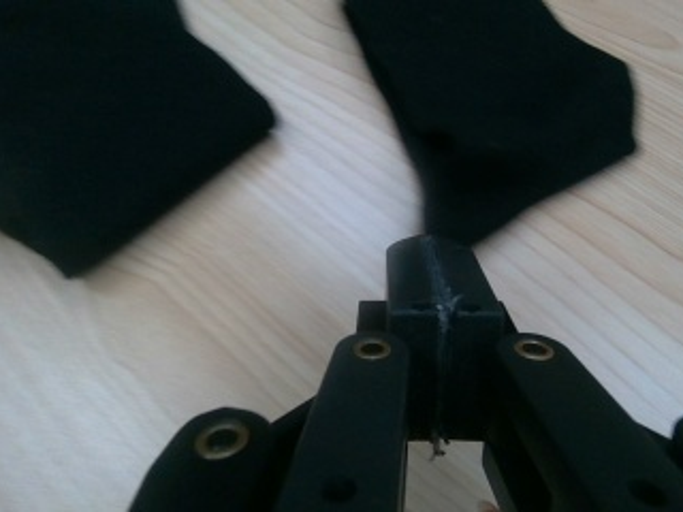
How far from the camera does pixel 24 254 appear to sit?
0.149 m

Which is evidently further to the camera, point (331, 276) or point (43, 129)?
point (43, 129)

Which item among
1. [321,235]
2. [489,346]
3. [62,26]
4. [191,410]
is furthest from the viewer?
[62,26]

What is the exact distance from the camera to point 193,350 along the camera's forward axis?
0.135 meters

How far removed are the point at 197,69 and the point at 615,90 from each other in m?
0.151

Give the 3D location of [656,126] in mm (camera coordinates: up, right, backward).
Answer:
(50, 121, -168)

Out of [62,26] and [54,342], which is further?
[62,26]

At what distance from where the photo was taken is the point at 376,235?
5.93 inches

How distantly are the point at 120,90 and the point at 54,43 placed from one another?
0.034m

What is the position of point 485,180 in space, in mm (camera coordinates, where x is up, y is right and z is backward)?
(23, 44, -138)

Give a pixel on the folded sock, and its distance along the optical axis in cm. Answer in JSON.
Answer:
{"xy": [75, 118], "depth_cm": 16.8}

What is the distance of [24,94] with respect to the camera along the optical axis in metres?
0.172

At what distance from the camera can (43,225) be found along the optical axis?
150 mm

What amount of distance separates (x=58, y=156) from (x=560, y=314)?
17.1cm

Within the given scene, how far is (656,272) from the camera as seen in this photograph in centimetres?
14.3

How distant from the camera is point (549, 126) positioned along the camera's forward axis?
13.9 cm

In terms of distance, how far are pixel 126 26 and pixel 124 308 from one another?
0.115 meters

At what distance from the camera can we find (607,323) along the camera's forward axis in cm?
13.7
